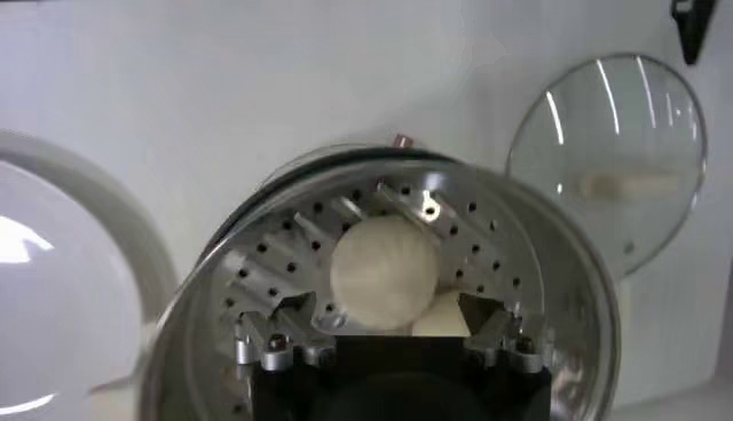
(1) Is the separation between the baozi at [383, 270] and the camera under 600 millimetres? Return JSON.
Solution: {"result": true}
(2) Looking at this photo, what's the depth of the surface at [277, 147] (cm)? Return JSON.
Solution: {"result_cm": 39.1}
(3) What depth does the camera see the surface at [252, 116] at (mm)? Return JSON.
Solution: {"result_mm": 379}
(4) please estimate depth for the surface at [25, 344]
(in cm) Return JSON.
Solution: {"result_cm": 38.0}
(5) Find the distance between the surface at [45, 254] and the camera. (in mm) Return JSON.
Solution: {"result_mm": 360}
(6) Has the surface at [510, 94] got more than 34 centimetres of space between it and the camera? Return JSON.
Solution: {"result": true}
